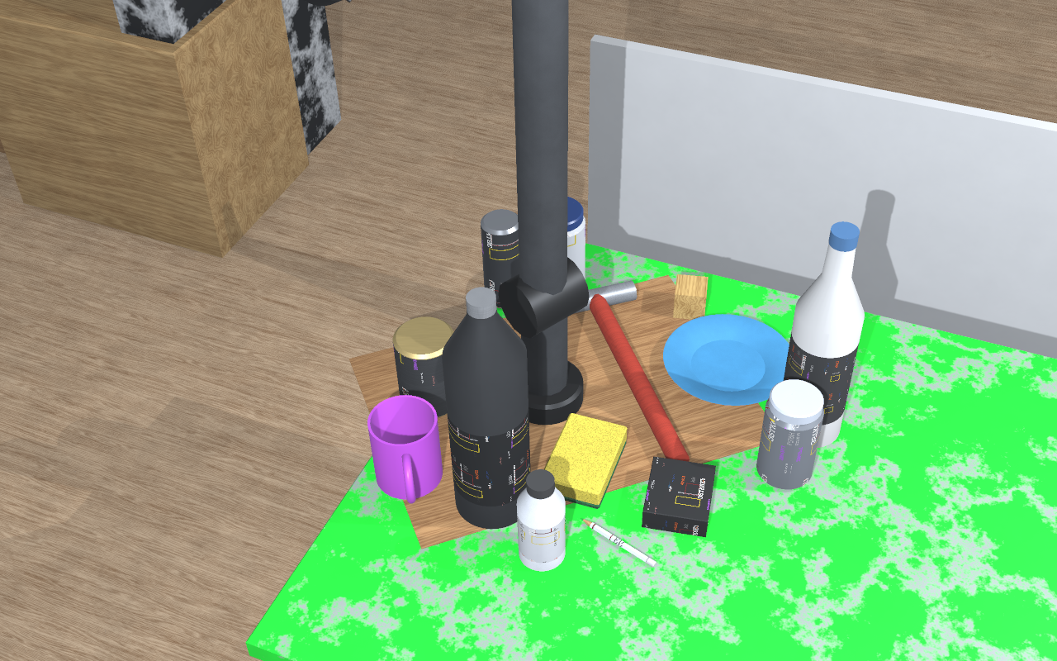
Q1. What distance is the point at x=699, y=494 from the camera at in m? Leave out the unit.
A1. 1.42

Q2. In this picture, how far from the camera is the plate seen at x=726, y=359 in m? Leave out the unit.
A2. 1.62

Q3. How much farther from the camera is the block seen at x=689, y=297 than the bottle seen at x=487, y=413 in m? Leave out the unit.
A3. 0.35

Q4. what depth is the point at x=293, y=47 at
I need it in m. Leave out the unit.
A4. 2.88

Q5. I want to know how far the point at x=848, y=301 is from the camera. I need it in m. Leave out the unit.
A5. 1.37

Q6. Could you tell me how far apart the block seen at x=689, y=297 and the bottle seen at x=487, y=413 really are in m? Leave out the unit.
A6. 0.45

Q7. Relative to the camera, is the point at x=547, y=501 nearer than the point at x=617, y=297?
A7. Yes

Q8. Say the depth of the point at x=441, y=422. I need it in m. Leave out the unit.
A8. 1.55

